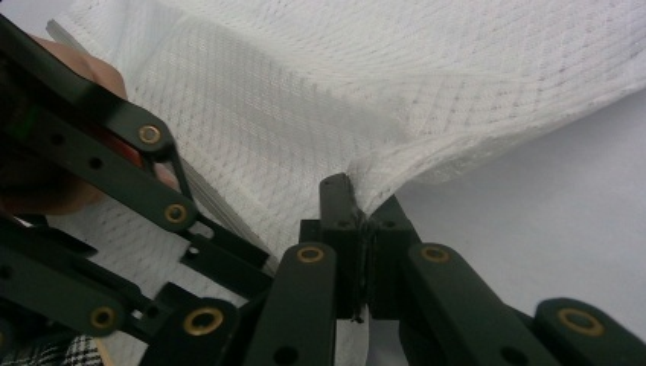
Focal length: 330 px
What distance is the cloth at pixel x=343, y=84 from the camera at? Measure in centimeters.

15.6 centimeters.

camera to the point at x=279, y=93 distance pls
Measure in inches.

6.5 inches.

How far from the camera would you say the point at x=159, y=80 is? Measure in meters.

0.204 meters.

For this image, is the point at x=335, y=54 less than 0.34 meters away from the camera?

Yep.

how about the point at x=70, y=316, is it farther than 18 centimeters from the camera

Nope.

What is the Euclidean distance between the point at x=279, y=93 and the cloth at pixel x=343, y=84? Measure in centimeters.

3.3 centimeters.

